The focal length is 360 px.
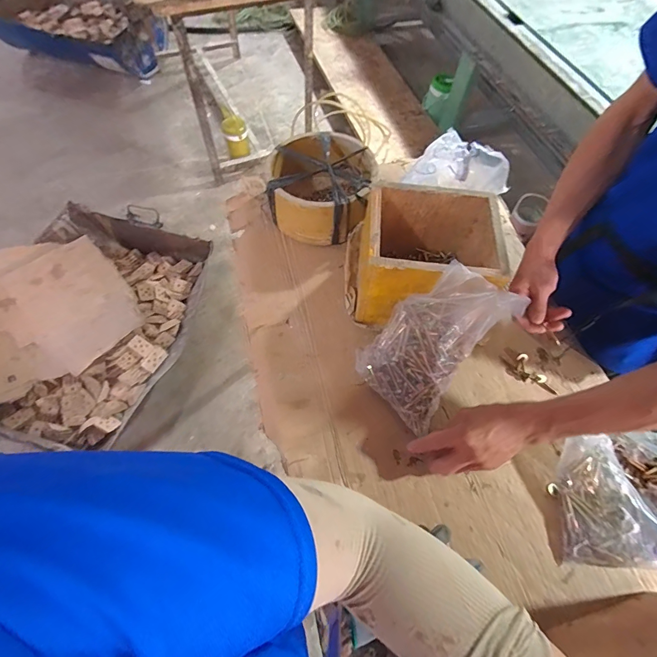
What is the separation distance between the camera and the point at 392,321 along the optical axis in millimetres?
588

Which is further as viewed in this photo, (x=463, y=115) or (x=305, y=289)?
(x=463, y=115)

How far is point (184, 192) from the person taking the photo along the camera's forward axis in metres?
1.959

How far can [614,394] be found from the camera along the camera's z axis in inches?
17.18

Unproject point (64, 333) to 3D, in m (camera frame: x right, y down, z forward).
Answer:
(-0.954, 0.019, 1.309)

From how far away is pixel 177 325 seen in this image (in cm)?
142.4

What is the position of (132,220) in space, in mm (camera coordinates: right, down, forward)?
(-797, -440, 1476)

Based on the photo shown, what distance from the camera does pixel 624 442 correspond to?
0.574m

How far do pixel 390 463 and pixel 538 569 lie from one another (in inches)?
9.37

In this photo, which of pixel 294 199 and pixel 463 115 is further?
pixel 463 115

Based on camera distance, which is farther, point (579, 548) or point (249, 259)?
point (249, 259)

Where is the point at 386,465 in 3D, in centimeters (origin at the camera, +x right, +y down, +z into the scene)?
(8.9, 21.1, 55.8)

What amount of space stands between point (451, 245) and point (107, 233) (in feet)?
5.016

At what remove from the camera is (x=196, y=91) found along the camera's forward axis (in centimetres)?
152.3

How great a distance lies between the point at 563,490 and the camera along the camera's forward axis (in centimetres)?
54.3

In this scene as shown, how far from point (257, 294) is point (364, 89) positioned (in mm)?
2390

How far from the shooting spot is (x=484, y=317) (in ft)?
1.748

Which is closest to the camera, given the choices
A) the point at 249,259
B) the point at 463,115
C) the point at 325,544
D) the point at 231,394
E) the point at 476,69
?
the point at 325,544

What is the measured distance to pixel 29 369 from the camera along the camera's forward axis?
1.264 m

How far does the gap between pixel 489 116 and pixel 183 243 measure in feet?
6.617

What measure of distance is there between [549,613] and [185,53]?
77.30 inches

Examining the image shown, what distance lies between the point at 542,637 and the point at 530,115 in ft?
6.557

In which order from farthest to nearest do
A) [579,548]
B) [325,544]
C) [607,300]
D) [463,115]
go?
[463,115]
[607,300]
[579,548]
[325,544]
